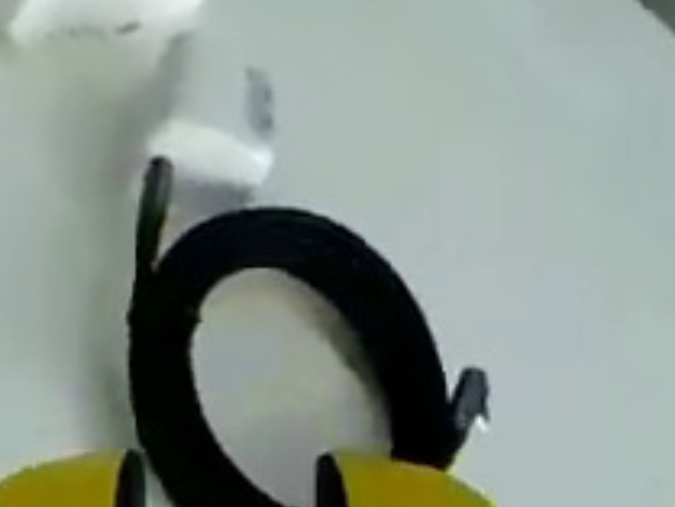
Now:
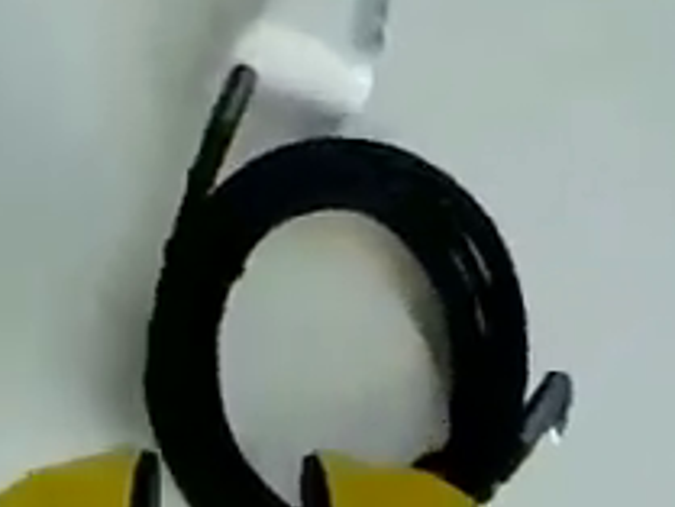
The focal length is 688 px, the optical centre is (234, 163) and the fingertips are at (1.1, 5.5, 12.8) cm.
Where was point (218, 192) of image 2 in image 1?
[160, 265]
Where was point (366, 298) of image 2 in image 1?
[294, 339]
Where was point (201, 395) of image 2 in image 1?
[188, 421]
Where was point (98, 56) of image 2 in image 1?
[20, 167]
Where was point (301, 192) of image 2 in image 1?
[229, 257]
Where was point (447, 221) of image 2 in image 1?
[353, 266]
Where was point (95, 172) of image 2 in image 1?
[27, 264]
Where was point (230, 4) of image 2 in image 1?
[136, 109]
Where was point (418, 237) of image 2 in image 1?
[327, 283]
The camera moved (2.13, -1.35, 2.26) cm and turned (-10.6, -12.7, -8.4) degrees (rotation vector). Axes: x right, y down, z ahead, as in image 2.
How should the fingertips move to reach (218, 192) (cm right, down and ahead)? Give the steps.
Same point in image 1: (160, 265)
Lens distortion: small
Without the rotation = (160, 265) rotated by (10.6, 12.7, 8.4) degrees = (308, 136)
Parallax in x = 308 − 218 = 90 px
Pixels from centre = 308 − 234 = 74 px
Depth = (focal length × move right − pixels from centre × move ahead) ÷ parallax = (688 × 2.13 − 74 × 2.26) ÷ 90 = (1465.44 − 167.24) ÷ 90 = 1298.2 ÷ 90 = 14.4 cm
Right of the camera = (x − centre x) × depth ÷ focal length = (218 − 234) × 14.4 ÷ 688 = -0.3 cm
Down from the camera = (y − centre y) × depth ÷ focal length = (192 − 163) × 14.4 ÷ 688 = 0.6 cm
From the fingertips = (right, down, depth) − fingertips = (-0.3, 0.6, 14.4) − (1.1, 5.5, 12.8) = (-1.4, -4.9, 1.6) cm
Would closing now pinch that exact spot? no
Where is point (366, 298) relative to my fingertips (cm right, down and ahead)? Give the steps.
Same point in image 1: (294, 339)
Lens distortion: small
Without the rotation = (294, 339) rotated by (10.6, 12.7, 8.4) degrees = (431, 231)
Parallax in y = 231 − 298 = -67 px
Pixels from centre = 231 − 163 = 68 px
Depth = (focal length × move down − pixels from centre × move ahead) ÷ parallax = (688 × (-1.35) − 68 × 2.26) ÷ (-67) = (-928.8 − 153.68) ÷ (-67) = -1082.48 ÷ (-67) = 16.2 cm
Right of the camera ≈ 3.2 cm
Down from the camera ≈ 3.3 cm
From the fingertips = (right, down, depth) − fingertips = (3.2, 3.3, 16.2) − (1.1, 5.5, 12.8) = (2.1, -2.2, 3.4) cm
Would closing now pinch that exact spot? no
